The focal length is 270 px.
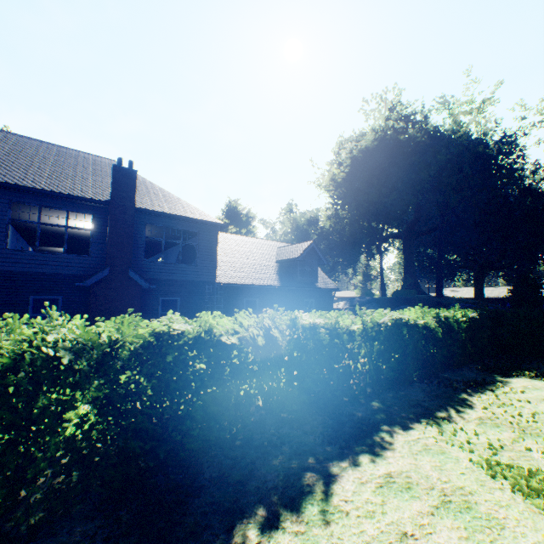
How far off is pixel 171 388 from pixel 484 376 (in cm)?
1104

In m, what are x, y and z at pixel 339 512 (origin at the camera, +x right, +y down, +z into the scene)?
(0.92, 3.26, 3.69)

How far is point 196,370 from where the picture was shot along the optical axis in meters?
4.95

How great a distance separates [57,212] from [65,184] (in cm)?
203

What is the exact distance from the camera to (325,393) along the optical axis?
6957 mm

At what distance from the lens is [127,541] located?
332cm

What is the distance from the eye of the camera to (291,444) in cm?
514

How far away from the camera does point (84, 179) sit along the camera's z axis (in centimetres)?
1359

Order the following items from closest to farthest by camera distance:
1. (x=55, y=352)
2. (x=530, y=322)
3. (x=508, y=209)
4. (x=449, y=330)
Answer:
(x=55, y=352), (x=449, y=330), (x=530, y=322), (x=508, y=209)

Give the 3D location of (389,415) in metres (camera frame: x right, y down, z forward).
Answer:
(2.83, 3.44, 6.54)

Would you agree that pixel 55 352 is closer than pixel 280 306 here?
Yes

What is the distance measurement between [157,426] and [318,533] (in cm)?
280

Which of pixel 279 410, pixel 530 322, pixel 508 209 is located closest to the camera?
pixel 279 410

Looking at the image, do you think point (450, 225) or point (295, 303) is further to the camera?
point (450, 225)

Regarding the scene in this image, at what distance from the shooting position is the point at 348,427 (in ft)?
18.9

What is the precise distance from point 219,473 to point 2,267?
12.1 m

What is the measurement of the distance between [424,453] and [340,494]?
2.01 meters

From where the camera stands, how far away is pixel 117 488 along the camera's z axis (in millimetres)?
4082

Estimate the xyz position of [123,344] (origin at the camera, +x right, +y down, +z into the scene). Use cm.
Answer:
(-240, 118, 440)

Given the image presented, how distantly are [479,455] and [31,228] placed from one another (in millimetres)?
23259

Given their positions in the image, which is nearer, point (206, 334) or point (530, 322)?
point (206, 334)

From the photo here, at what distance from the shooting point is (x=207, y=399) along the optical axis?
497 centimetres

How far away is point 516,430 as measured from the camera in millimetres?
6207
